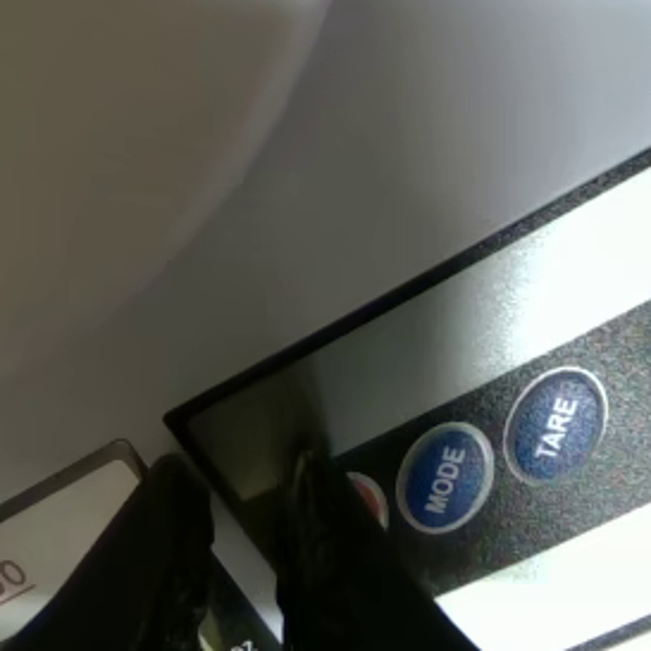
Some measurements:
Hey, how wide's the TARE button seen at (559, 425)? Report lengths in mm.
14 mm
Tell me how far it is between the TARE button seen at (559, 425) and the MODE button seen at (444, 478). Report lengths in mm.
15 mm
